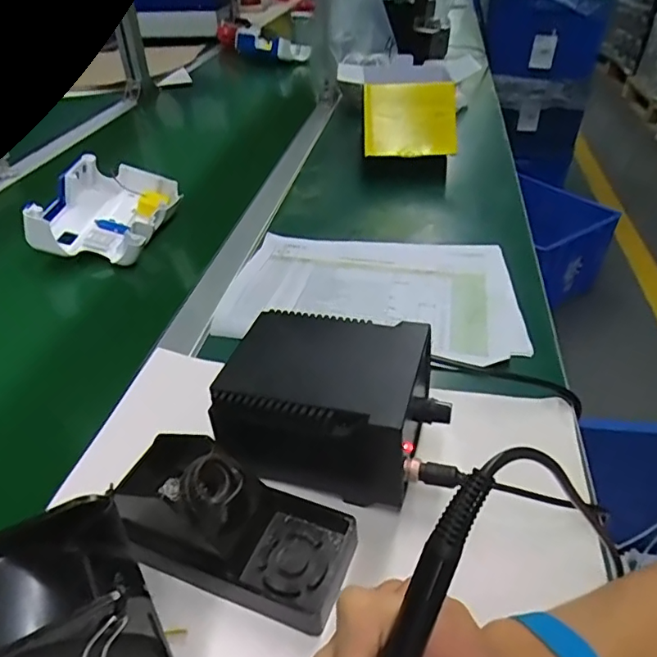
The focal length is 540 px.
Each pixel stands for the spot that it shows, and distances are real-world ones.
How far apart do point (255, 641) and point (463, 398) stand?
247 mm

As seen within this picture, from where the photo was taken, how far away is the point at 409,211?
76.4 cm

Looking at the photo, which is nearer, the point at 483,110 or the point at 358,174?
the point at 358,174

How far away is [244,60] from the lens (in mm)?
1436

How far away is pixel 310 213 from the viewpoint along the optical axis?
27.88 inches

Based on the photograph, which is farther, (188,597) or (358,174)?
(358,174)

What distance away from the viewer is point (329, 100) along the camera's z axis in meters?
1.103

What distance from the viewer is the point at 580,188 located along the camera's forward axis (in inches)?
101.52

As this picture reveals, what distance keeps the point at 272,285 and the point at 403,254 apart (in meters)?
0.171

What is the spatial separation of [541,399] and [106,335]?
517 mm

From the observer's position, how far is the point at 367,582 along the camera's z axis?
35.9 cm

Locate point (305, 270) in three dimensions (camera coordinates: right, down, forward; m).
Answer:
(-0.026, -0.067, 0.625)

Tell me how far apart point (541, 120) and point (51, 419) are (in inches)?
70.23

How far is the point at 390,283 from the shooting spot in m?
0.601

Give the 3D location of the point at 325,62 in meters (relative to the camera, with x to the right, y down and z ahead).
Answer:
(-0.006, -0.539, 1.087)

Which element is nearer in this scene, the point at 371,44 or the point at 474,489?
the point at 474,489

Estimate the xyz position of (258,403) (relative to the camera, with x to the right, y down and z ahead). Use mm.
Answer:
(-47, 51, 362)

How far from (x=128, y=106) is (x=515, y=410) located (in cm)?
99.6

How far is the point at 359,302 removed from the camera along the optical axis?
0.580m

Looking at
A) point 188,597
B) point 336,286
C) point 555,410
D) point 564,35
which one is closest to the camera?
point 188,597

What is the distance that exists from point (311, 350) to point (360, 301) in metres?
0.190

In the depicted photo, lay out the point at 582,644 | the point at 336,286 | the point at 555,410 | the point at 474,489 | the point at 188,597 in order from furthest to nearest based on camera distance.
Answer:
1. the point at 336,286
2. the point at 555,410
3. the point at 188,597
4. the point at 582,644
5. the point at 474,489

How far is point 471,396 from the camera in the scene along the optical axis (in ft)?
1.525
